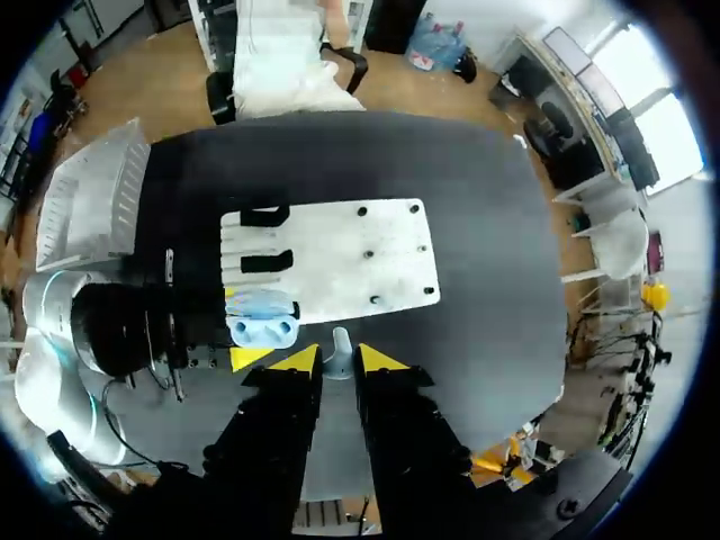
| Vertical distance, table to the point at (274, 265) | 1 inch |
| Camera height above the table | 12 inches |
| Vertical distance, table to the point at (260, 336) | 6 inches |
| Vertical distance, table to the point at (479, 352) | 0 inches |
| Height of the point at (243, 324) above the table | 6 inches |
